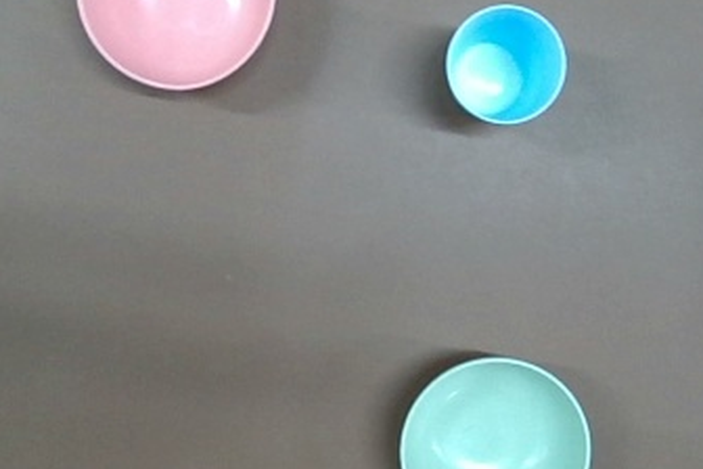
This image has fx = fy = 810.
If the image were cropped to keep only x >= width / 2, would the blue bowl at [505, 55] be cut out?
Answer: No.
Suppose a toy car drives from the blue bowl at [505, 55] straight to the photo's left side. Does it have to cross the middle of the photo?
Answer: Yes.
